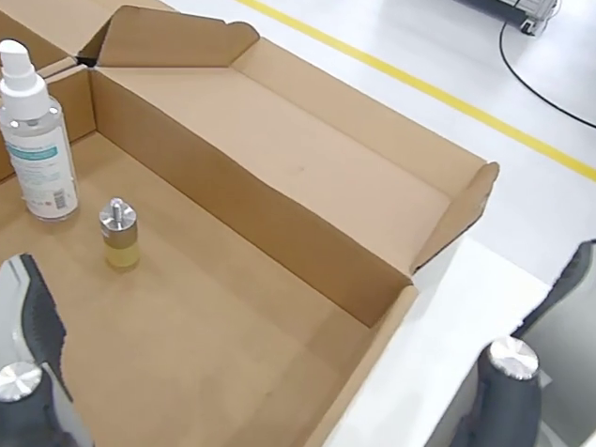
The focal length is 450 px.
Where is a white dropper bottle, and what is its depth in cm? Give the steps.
Position in the image: (27, 115)
Edges: (4, 138), (64, 119)
Span in pixels = √((64 - 4)² + (138 - 119)²) = 63 px
Physical span ≈ 4.0 cm
Depth = focal length · physical span / span in pixels = 450 · 4.0 / 63 = 28.6 cm
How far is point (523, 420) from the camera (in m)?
0.075
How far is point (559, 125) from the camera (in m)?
1.951
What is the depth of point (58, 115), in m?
0.305
